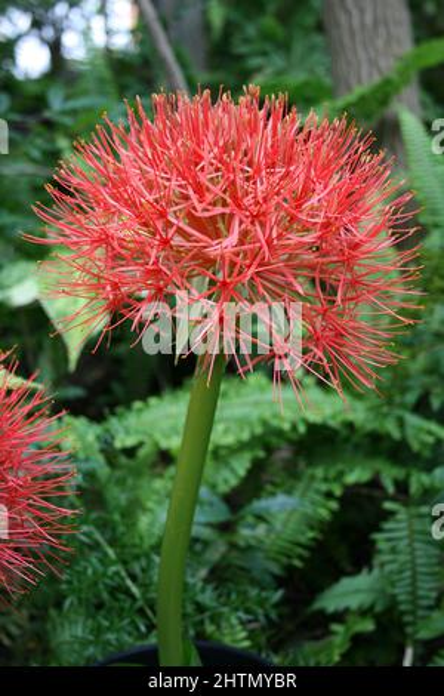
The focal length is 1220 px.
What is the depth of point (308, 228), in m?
0.55
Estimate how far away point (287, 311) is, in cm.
54.3
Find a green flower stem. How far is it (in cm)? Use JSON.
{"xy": [184, 513], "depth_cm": 58.5}
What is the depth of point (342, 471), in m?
0.91
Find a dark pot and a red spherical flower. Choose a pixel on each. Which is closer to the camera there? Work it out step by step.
Dark pot: at (203, 650), depth ~ 69.6 cm
Red spherical flower: at (240, 230), depth ~ 52.7 cm
Compare the depths: 52.7 < 69.6
Closer: red spherical flower
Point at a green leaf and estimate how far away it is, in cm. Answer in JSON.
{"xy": [67, 310], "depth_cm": 94.6}
